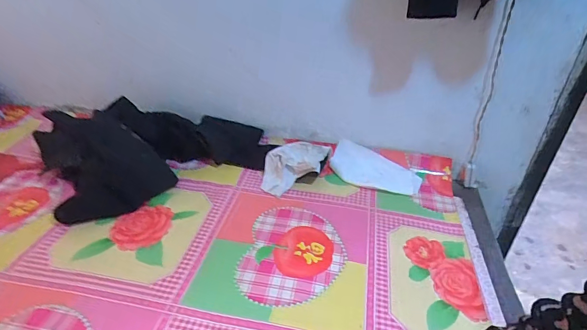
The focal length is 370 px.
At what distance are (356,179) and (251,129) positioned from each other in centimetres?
29.5

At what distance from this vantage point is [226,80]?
900 millimetres

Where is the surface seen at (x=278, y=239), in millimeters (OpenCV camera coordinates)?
(-27, 139, 683)

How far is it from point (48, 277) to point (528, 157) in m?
0.985

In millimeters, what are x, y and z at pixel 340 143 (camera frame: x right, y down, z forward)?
(115, -53, 904)

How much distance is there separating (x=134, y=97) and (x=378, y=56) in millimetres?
669

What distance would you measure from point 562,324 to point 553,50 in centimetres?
56.8

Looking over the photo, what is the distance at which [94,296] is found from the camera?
1.864 feet

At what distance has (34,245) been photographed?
0.667 m

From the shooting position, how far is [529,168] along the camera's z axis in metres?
0.854

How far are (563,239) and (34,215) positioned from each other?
7.649ft

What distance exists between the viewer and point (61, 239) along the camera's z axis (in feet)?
2.202

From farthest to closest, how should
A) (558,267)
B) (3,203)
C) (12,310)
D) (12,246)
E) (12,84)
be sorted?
(558,267)
(12,84)
(3,203)
(12,246)
(12,310)

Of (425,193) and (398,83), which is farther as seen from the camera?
(398,83)

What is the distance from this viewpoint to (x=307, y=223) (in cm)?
73.0

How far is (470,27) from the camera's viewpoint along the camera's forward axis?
0.687 m

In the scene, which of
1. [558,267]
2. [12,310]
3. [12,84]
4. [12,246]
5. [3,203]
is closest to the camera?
[12,310]

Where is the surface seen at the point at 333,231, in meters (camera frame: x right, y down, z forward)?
(0.078, 0.128, 0.709)

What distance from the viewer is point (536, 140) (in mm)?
813

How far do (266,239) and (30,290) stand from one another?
38.1 centimetres

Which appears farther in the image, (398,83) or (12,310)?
(398,83)

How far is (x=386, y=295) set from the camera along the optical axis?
0.591 m

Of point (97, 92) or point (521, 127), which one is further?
point (97, 92)
